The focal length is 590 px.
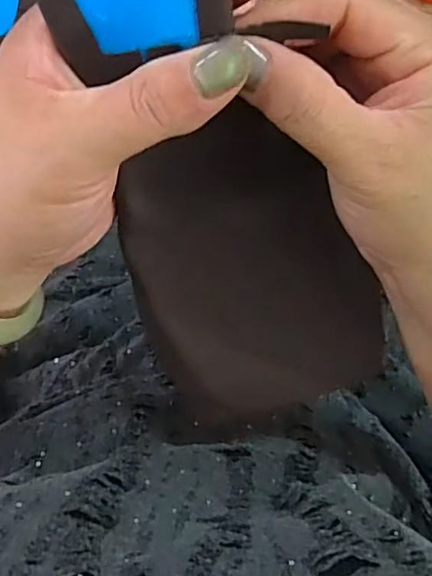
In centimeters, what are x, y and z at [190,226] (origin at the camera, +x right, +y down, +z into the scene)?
(-1.1, -2.6, 24.5)

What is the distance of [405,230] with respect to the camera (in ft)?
0.65

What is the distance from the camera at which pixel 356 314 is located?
0.27 meters

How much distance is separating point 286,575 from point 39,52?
194 mm

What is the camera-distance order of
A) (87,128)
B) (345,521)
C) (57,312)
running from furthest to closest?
(57,312) > (345,521) > (87,128)

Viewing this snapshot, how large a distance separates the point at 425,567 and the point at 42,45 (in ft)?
0.71

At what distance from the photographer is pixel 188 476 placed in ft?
0.92

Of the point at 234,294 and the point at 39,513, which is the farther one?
the point at 234,294

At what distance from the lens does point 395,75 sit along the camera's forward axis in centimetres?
18.8

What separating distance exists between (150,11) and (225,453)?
8.11 inches

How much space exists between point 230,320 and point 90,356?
16.7 cm

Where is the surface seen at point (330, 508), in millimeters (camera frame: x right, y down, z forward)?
(46, 88, 250)

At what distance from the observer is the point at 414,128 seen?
7.29 inches

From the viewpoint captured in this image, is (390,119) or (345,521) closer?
(390,119)

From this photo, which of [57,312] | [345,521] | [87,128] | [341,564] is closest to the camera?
[87,128]

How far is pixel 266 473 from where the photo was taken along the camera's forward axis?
0.30 metres

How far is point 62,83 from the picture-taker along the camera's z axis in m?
0.17

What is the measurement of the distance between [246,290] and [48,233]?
10.4 cm

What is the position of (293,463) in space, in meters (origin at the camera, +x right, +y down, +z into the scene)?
(0.038, 0.086, 0.306)

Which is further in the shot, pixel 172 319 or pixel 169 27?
pixel 172 319

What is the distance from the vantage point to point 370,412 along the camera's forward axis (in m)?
0.44

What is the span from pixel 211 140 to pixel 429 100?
8.2 cm

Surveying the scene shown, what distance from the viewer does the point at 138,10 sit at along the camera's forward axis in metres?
0.17
